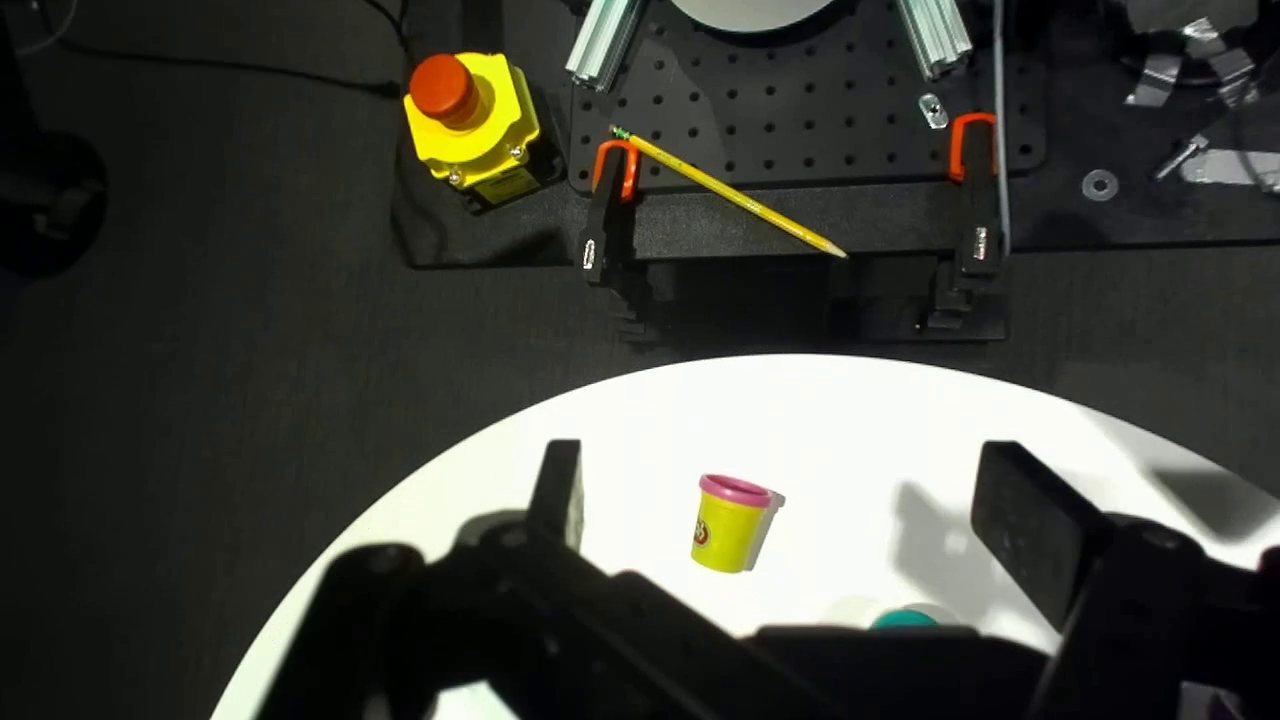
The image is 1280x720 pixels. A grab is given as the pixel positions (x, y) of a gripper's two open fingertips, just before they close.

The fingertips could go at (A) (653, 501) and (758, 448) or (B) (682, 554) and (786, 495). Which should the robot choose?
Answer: B

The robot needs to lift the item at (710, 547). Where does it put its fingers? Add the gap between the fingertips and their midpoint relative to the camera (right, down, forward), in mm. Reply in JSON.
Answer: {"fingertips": [[674, 498], [788, 539]], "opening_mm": 82, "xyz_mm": [60, 105, 503]}

